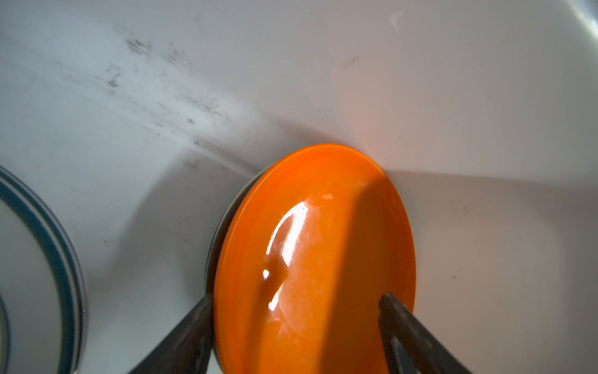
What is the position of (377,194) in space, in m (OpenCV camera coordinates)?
(0.057, 0.008, 0.149)

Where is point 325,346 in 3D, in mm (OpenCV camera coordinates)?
(18, 99, 135)

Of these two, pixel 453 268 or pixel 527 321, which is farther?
pixel 453 268

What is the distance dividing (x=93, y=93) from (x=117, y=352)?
0.138 m

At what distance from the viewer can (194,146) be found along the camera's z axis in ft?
0.469

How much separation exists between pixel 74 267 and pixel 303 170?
124 mm

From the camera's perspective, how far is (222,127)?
0.151 m

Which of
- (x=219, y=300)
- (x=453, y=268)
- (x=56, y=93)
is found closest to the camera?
(x=219, y=300)

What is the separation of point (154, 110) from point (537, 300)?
0.242m

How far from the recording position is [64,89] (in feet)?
0.390

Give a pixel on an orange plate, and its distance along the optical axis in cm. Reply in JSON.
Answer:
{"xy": [316, 252], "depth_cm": 14.0}

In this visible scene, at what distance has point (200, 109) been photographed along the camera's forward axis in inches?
5.75

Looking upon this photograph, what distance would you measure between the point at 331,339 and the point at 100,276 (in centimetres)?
14.1

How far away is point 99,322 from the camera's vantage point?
4.48 inches

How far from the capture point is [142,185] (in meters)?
0.129

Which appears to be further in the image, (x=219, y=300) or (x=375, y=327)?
(x=375, y=327)

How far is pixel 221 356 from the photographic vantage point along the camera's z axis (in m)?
0.092

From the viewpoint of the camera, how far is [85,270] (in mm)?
113
